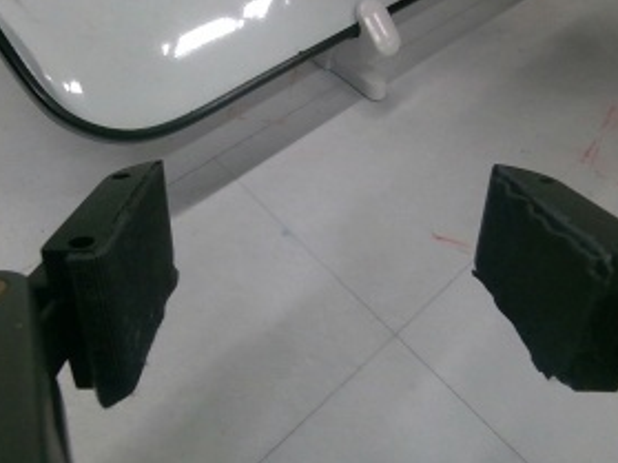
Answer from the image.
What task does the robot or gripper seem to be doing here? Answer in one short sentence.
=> The task isn't clear, as the gripper is open and holding nothing, perhaps approaching something.
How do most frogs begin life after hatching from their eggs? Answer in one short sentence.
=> Most frogs begin life as tadpoles that swim in water.
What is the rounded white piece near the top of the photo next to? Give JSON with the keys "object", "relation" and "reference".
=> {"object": "rounded white piece", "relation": "next to", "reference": "dark edge of the shiny pale panel"}
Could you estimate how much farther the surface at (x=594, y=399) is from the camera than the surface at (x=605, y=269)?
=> 0.067 m.
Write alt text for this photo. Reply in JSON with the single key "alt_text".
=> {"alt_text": "Two dark gripper fingers held open above a pale surface with thin crossing lines and a few reddish marks, with a shiny dark-edged panel at the top."}
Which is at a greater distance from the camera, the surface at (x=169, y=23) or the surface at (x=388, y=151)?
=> The surface at (x=388, y=151).
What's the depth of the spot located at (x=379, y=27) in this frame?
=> 0.183 m.
